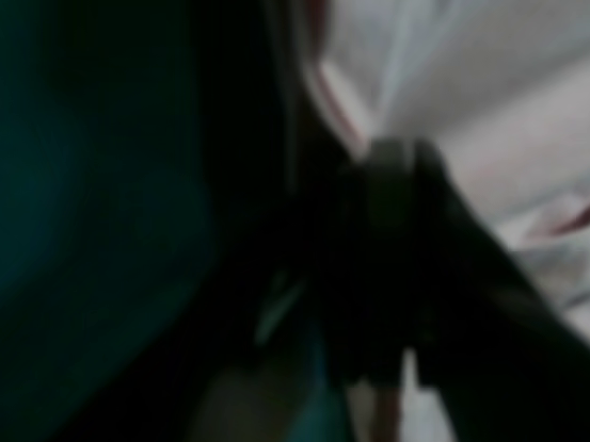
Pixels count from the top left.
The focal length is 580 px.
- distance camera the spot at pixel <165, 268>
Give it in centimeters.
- I'd estimate 10.7 centimeters.
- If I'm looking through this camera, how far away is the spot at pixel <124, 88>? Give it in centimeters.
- Looks like 9.2 centimeters.
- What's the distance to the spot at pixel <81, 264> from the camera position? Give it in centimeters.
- The camera is 9.8 centimeters from the spot at pixel <81, 264>.
